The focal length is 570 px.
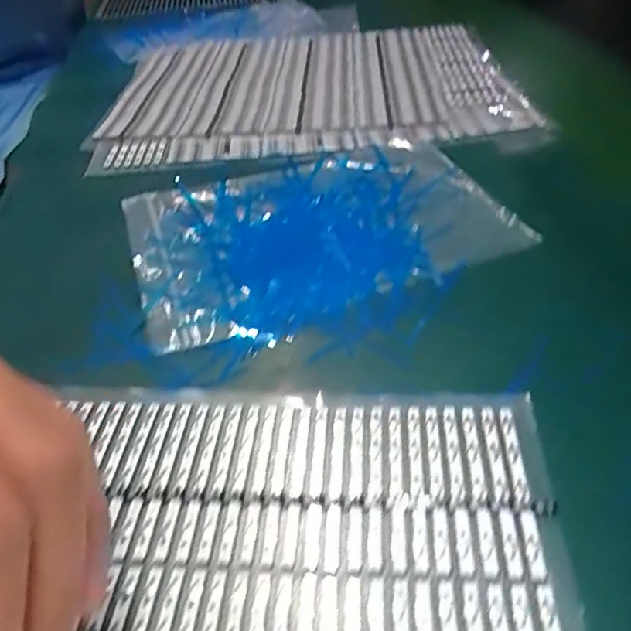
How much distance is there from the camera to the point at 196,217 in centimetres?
32.1

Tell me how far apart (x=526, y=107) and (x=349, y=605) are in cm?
35.0

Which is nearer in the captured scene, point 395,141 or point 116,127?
point 395,141

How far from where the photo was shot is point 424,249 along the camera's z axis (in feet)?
0.92

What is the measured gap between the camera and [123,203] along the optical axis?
1.088 feet

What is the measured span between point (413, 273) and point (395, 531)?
12.8 cm

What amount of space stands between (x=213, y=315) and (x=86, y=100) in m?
0.32

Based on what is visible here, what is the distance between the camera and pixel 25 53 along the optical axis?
0.75 meters

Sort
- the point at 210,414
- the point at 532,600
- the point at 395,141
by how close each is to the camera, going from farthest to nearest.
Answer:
the point at 395,141 > the point at 210,414 > the point at 532,600

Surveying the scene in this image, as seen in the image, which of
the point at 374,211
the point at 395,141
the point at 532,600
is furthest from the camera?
the point at 395,141

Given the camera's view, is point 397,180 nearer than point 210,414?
No

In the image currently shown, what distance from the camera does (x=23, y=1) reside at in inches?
28.73

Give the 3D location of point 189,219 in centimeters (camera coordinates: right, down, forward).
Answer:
(-7.1, -5.4, 32.1)

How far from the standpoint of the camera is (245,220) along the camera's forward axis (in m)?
0.31

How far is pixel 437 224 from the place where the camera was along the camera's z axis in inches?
11.60

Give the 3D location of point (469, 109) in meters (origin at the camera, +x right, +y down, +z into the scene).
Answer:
(0.111, -0.148, 0.412)

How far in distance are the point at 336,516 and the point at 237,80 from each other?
394mm

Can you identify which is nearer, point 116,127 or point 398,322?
point 398,322

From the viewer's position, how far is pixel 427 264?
0.27 m

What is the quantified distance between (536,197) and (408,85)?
0.487 feet

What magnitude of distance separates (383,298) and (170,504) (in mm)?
131

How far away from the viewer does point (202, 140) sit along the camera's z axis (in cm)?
39.4

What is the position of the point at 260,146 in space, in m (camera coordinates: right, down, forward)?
(-0.037, -0.114, 0.386)
